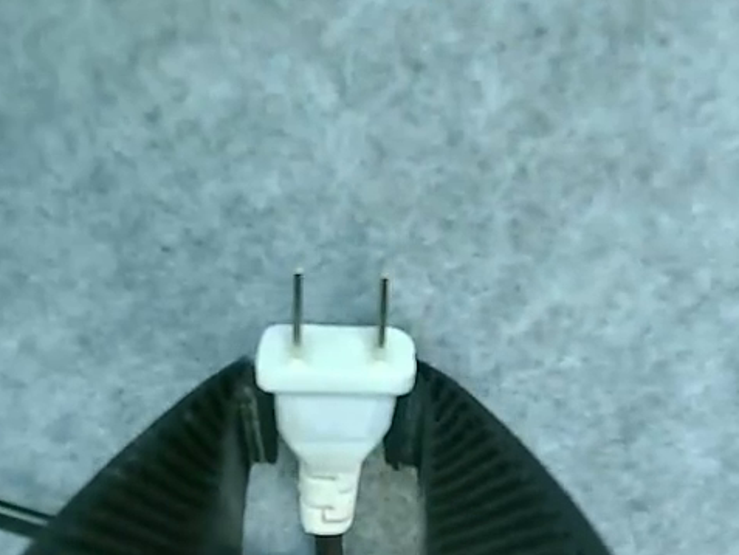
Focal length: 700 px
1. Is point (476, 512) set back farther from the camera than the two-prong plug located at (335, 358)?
No.
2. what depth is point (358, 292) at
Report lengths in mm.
128 mm.
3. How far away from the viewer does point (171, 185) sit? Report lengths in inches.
4.7 in.
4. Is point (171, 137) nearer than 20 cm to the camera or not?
Yes.
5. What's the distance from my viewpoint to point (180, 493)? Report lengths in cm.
9.3 cm.
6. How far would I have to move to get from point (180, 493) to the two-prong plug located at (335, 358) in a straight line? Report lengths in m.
0.031 m.
